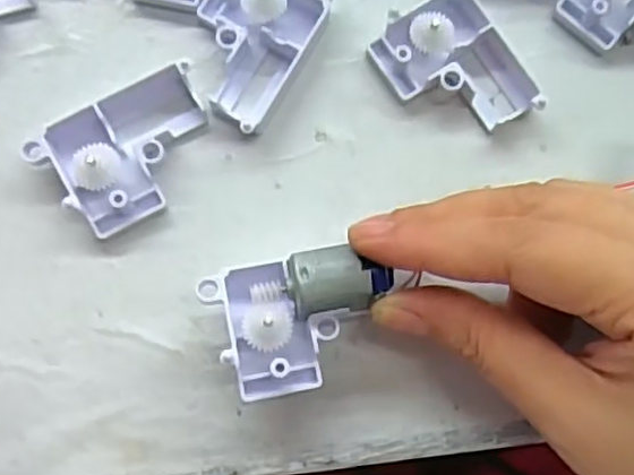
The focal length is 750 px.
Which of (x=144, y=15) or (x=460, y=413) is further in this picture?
(x=144, y=15)

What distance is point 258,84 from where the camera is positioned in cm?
23.5

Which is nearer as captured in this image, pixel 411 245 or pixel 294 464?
pixel 411 245

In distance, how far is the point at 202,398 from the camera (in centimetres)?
21.9

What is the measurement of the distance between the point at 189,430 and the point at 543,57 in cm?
15.8

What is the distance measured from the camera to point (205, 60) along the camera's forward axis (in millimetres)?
237

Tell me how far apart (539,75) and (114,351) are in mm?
155

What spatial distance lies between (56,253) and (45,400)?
42mm

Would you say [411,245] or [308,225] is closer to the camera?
[411,245]

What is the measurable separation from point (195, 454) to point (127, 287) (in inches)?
2.04

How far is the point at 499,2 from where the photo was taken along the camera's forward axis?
0.786ft

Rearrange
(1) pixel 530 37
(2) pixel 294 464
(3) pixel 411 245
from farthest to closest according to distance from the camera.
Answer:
(1) pixel 530 37 → (2) pixel 294 464 → (3) pixel 411 245

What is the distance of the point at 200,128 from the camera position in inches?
9.15

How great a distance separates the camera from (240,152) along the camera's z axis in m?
0.232

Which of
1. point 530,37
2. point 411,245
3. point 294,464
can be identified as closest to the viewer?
point 411,245

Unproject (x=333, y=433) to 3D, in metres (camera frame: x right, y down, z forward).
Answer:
(0.005, 0.057, 0.217)

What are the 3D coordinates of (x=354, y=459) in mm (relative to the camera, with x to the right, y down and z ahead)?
(11, 64, 216)

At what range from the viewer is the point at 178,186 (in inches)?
9.04

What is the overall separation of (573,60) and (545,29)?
0.014 meters

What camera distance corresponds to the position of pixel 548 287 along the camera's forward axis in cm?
16.9

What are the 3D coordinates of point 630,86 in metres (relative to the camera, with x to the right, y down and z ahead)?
(0.100, -0.048, 0.234)

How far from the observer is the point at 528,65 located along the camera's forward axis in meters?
0.237
